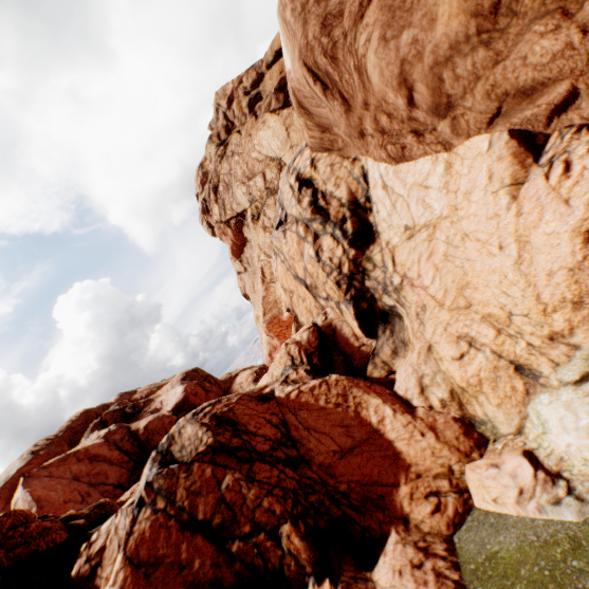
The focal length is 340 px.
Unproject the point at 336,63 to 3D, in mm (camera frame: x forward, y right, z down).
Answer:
(10620, 1289, -7122)

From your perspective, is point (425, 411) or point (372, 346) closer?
point (425, 411)

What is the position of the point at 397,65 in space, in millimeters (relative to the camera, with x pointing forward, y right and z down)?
(9029, 2661, -5988)

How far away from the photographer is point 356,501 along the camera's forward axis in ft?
25.4

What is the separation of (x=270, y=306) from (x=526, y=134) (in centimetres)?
2193

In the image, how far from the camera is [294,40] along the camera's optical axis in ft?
38.4

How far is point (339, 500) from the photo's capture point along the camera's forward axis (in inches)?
308

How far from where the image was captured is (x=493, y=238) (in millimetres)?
7949

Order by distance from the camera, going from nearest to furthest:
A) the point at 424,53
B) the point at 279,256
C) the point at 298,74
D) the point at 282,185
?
the point at 424,53 < the point at 298,74 < the point at 282,185 < the point at 279,256

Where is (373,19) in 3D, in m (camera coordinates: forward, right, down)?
(9.01, 2.05, -7.16)

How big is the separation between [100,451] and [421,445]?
149 ft

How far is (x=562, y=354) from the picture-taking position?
21.7 feet

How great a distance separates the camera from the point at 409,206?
1112 centimetres

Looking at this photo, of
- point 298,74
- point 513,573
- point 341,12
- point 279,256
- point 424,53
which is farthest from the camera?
point 279,256

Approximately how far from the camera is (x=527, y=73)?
282 inches

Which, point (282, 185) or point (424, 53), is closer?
point (424, 53)

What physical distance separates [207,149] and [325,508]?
1461 inches

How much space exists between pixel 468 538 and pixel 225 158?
32934 millimetres

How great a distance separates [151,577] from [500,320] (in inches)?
387

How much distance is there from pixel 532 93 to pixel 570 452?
23.1 feet

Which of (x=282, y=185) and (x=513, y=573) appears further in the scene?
(x=282, y=185)

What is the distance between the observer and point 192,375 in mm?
58609

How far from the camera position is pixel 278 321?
27.8 metres
